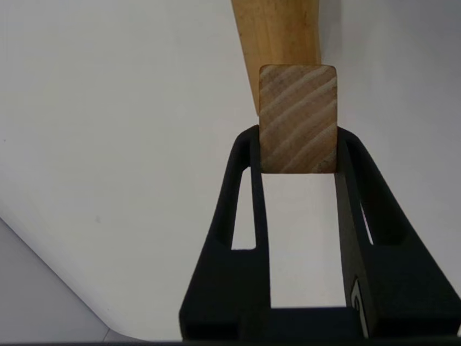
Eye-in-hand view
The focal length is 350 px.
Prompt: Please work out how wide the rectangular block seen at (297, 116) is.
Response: Approximately 2.4 cm

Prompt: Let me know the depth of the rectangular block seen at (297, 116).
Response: Approximately 11.0 cm

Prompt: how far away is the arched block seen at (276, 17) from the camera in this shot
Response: Approximately 12.5 cm

